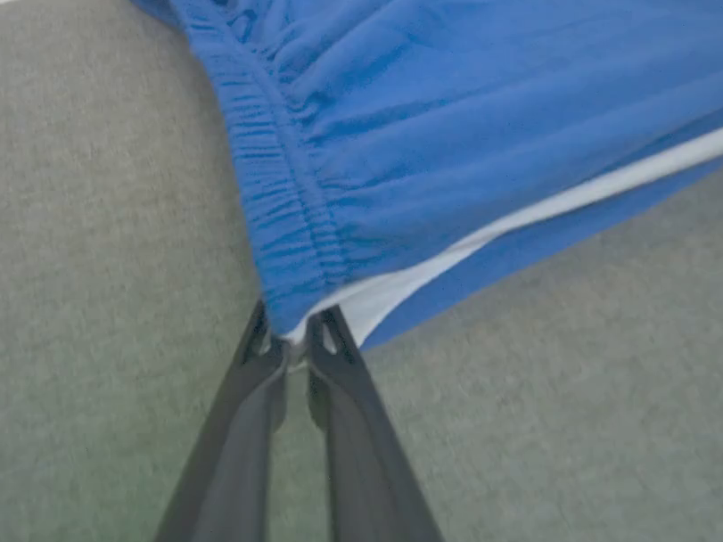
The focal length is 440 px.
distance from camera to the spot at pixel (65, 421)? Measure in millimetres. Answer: I'd estimate 101 mm.
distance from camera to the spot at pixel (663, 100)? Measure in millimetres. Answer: I'd estimate 189 mm.
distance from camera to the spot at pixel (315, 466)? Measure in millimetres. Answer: I'd estimate 109 mm.
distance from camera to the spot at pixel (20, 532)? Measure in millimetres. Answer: I'd estimate 90 mm.
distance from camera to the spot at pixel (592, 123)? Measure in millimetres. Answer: I'd estimate 175 mm.
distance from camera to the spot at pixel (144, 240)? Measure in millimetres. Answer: I'd estimate 124 mm.
